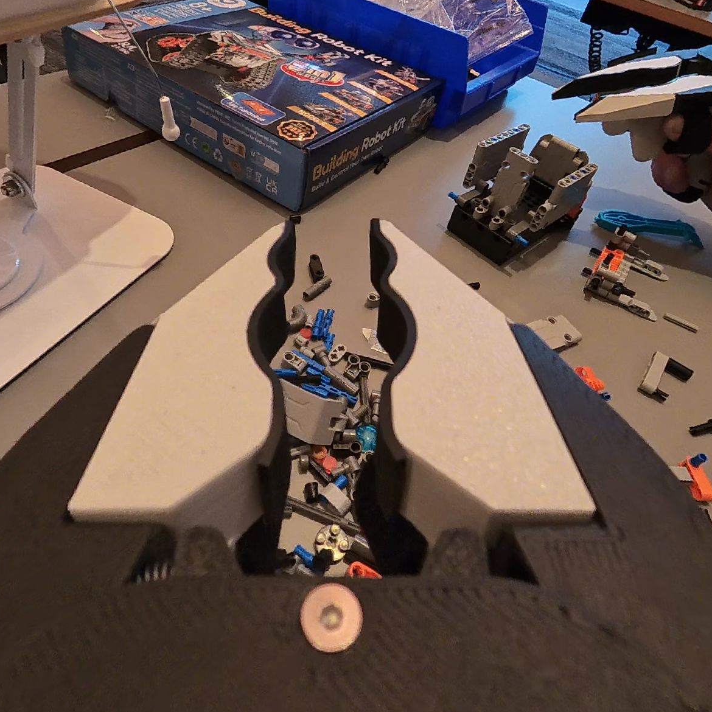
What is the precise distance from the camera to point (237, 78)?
398mm

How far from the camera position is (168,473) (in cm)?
6.9

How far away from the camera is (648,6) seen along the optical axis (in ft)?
4.14

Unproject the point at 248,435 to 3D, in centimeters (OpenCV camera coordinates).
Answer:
(-1.6, 1.1, 7.5)

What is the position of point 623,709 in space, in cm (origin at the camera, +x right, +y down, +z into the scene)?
(2.3, 3.0, 5.0)

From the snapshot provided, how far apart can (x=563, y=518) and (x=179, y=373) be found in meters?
0.06

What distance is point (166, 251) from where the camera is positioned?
1.112 feet

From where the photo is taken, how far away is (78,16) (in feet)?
0.74

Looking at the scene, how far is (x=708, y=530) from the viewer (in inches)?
2.63

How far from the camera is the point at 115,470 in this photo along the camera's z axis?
0.228ft

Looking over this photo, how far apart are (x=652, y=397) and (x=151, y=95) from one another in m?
0.47

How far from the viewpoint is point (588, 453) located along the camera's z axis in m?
0.07

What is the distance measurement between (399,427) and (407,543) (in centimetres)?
18.3

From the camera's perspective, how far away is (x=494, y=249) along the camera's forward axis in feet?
1.27

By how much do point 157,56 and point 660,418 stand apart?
0.49 metres

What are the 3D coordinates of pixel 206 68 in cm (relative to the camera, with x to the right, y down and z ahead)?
(-13.6, -26.1, 40.2)

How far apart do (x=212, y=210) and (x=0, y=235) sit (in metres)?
0.15
